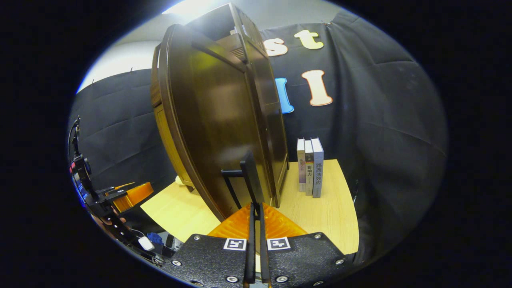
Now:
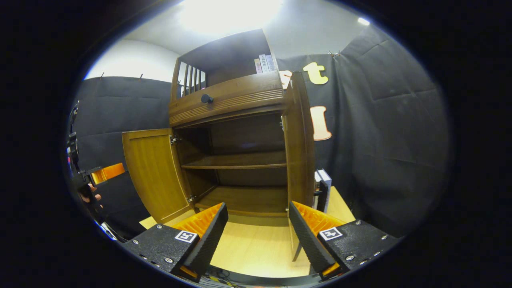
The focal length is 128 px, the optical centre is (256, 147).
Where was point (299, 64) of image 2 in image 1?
[290, 32]
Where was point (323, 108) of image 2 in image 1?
[320, 71]
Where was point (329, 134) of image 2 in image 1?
[329, 99]
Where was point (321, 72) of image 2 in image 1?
[314, 38]
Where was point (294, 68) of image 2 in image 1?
[283, 35]
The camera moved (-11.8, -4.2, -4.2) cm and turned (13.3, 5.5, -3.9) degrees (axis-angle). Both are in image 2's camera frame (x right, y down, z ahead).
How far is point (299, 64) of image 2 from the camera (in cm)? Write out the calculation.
In image 1: (290, 32)
Lens distortion: too large to triangulate
Depth by eye ≈ 91.2 cm
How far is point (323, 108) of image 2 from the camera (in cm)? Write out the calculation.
In image 1: (320, 71)
Lens distortion: too large to triangulate
Depth by eye ≈ 91.0 cm
